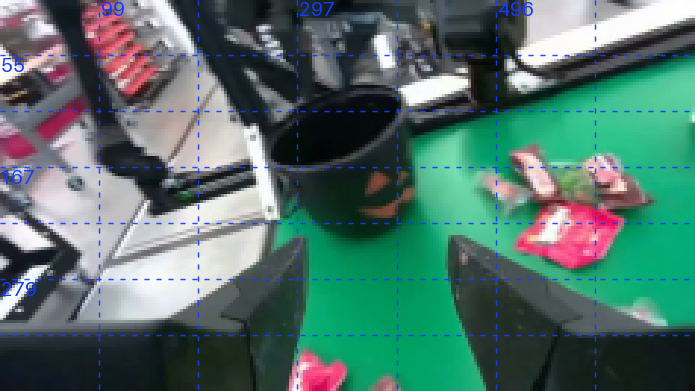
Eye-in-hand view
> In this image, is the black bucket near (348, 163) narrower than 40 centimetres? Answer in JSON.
{"estimate": true}
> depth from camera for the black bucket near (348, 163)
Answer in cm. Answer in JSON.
{"estimate_cm": 33.4}
